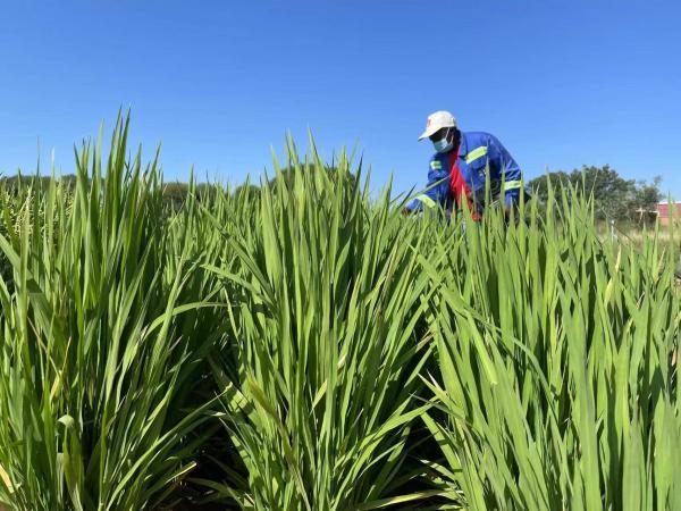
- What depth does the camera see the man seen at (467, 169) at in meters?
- Around 4.68 metres.
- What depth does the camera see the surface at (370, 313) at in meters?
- Around 2.38 metres.
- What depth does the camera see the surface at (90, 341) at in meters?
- Around 2.33 metres.
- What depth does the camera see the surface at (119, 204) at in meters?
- Around 2.40 metres.
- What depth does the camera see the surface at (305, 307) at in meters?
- Around 2.37 metres.
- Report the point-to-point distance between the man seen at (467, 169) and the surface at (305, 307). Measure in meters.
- Around 2.61 metres.
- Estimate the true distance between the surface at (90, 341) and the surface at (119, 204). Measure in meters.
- Around 0.47 metres.
